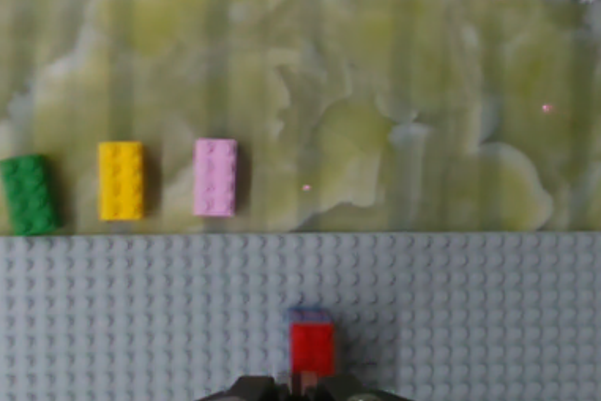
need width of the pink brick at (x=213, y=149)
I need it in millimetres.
17 mm
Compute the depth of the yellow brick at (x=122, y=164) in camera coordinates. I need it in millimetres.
288 mm
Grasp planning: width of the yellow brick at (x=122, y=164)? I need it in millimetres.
17 mm
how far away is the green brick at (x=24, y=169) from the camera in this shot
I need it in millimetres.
283 mm
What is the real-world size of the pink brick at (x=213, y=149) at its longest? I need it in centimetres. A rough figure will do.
3 cm
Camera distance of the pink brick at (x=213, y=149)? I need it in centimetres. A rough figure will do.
29 cm
